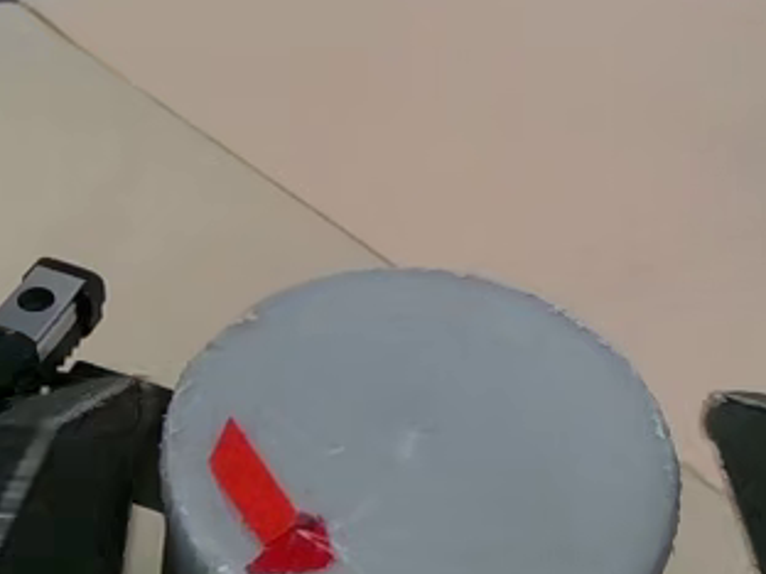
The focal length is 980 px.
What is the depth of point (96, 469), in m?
0.083
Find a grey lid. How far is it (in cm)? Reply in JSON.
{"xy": [443, 516], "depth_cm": 8.4}
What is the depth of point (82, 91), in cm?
50.5
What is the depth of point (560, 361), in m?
0.095
